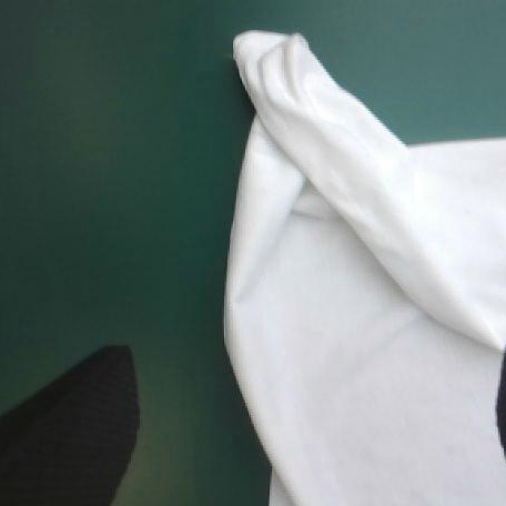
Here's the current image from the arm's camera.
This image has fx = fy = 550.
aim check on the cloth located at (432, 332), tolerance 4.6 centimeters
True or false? false
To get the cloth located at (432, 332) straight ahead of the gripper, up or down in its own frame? down
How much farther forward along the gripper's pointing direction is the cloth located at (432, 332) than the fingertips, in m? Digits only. 0.174
